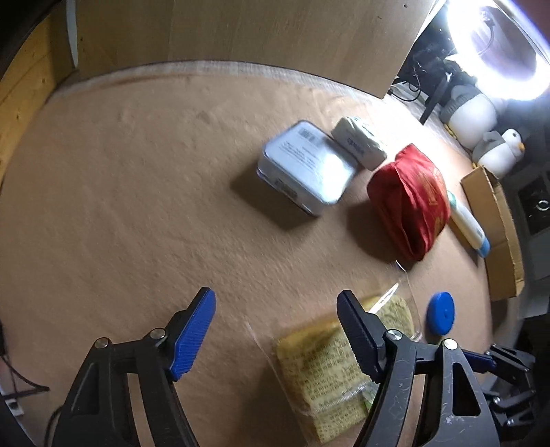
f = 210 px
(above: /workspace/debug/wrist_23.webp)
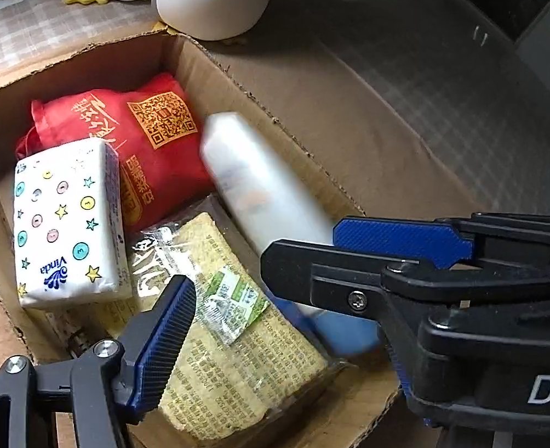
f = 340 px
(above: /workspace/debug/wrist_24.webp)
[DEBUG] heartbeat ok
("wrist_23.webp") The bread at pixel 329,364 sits 0.11 meters from the camera.
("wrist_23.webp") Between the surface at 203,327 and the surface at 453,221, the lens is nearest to the surface at 203,327.
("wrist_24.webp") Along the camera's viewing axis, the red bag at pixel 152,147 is 0.18 meters out.
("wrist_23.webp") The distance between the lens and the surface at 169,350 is 0.07 meters.
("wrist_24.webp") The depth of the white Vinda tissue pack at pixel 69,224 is 0.13 meters.
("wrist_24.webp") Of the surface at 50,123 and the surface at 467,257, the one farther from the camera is the surface at 50,123.
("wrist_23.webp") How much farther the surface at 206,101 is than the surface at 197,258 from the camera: 0.05 meters.
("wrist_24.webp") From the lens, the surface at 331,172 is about 0.29 meters away.
